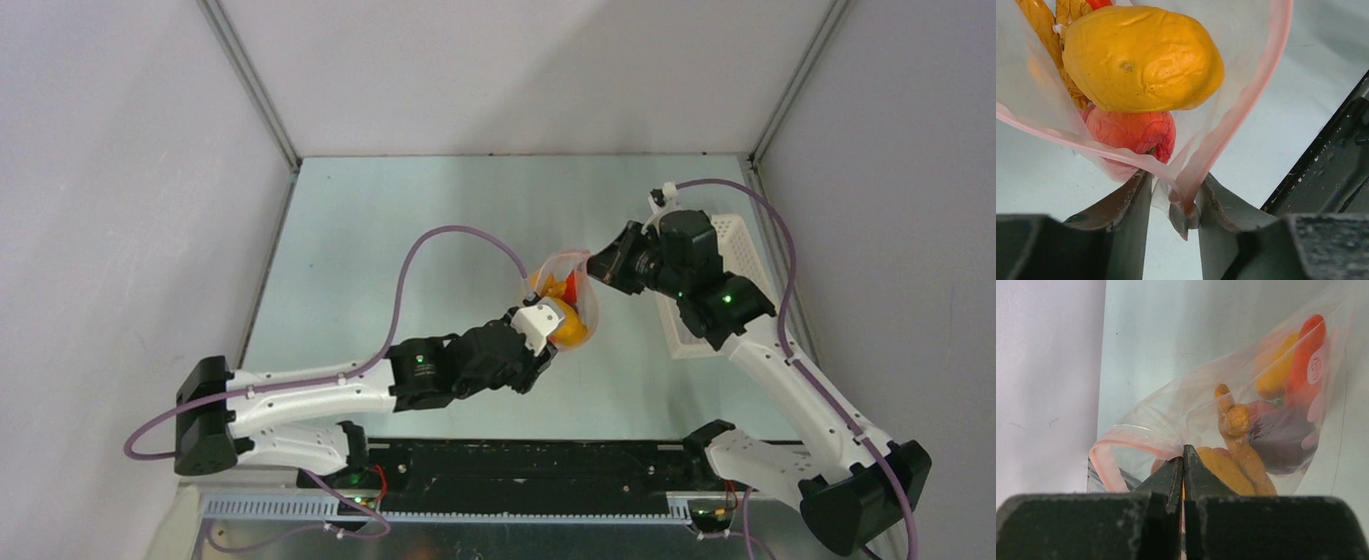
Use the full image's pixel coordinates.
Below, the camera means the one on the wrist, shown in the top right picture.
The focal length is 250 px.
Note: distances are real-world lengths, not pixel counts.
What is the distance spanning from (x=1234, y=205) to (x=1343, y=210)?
0.27m

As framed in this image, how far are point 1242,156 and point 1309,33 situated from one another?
0.18 m

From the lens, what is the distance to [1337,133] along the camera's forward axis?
12.13 inches

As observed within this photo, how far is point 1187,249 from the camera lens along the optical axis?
0.29 metres

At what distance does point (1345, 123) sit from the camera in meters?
0.31

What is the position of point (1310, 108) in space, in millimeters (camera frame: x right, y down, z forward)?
(159, -40, 316)

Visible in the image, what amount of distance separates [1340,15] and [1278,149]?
0.20m

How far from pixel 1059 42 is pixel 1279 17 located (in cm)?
28.4

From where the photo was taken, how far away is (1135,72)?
115 millimetres

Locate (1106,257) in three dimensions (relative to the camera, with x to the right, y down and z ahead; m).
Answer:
(-0.019, 0.029, 0.062)

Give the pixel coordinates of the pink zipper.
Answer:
[1253,87]

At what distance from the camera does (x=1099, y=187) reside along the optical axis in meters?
0.30

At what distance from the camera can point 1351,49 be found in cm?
32.5

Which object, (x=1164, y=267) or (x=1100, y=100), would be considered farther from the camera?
(x=1164, y=267)

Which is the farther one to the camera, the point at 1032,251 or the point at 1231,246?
the point at 1231,246

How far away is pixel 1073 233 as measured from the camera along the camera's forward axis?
43mm

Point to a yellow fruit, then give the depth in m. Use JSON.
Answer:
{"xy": [1142, 58], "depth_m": 0.114}

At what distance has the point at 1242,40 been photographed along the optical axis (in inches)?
12.82

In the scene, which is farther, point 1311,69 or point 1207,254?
point 1311,69
